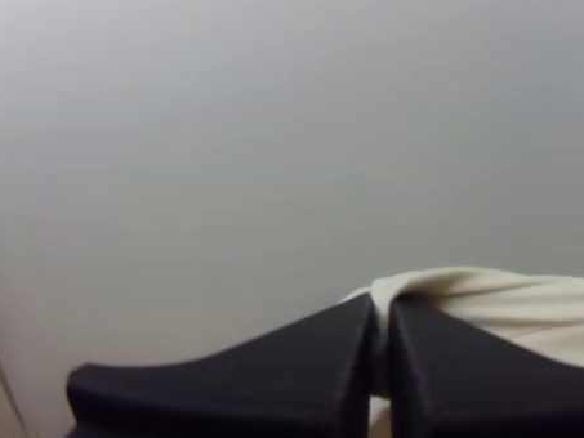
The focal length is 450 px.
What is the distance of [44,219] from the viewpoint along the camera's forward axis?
58.3cm

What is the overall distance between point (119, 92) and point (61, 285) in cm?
31.1

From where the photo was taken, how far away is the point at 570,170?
1.137 feet

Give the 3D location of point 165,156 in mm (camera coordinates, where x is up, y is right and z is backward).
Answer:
(67, -143, -482)

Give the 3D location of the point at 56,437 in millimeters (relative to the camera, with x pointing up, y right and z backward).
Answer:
(-457, -518, -762)

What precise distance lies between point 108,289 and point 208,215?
0.678 ft

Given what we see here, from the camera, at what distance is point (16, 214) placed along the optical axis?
0.605 meters

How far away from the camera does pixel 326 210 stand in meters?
0.438

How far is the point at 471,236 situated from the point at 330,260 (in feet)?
0.469

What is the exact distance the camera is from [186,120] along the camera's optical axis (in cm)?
46.2

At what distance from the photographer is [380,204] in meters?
0.419

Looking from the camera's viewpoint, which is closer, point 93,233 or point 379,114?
point 379,114

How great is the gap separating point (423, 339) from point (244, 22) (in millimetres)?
414

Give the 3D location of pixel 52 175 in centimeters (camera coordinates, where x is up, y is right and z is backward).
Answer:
(5.3, -33.8, -55.5)

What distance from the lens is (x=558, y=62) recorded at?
32.5 cm

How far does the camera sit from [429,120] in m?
0.381

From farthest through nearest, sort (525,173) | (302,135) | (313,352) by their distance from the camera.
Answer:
(302,135) → (525,173) → (313,352)

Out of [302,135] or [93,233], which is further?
[93,233]

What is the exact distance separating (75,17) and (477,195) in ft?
1.705

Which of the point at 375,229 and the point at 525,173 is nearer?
the point at 525,173

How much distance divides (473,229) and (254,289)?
242 millimetres

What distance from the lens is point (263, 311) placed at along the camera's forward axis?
1.620 ft

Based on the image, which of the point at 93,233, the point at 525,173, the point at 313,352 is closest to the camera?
the point at 313,352
